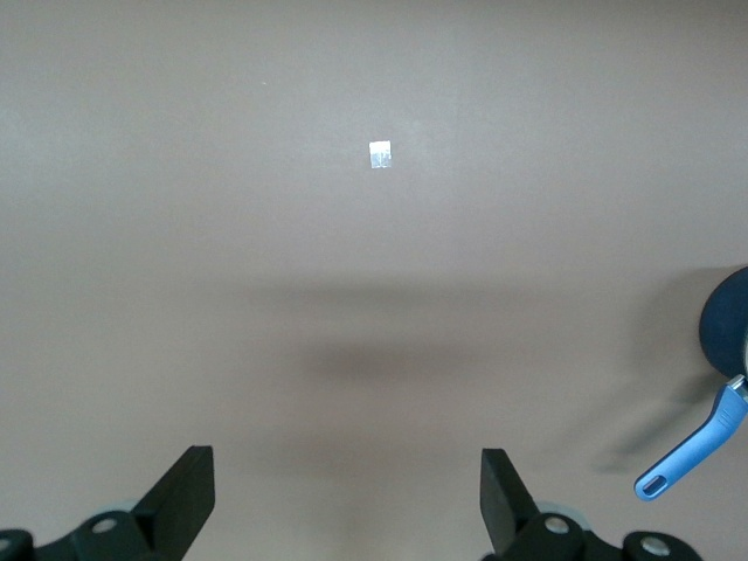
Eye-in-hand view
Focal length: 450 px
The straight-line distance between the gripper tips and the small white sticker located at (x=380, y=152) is 435 mm.
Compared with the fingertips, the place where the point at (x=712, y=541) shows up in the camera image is lower.
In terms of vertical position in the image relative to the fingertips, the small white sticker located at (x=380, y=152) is further up.
